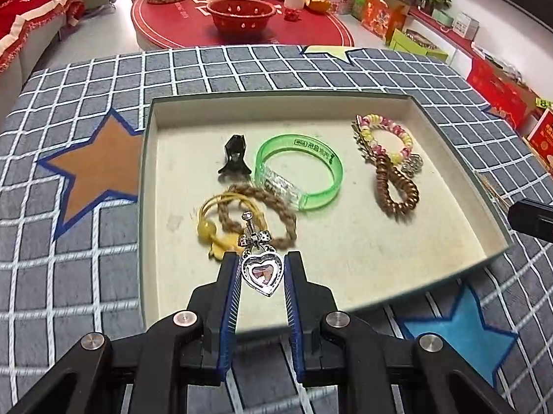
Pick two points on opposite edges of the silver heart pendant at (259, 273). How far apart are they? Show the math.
Physical span ≈ 1.8 cm
Endpoints: (252, 286), (273, 251)
Span in the image = √((273 - 252)² + (286 - 251)²) = 41 px
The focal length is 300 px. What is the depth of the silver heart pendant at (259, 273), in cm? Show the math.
Distance = focal length × physical span / span in the image = 300 × 1.8 / 41 = 13.2 cm
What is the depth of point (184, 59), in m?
0.390
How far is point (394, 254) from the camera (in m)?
0.220
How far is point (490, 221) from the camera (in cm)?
22.5
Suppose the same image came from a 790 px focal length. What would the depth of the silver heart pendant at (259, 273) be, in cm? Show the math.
Distance = focal length × physical span / span in the image = 790 × 1.8 / 41 = 34.7 cm
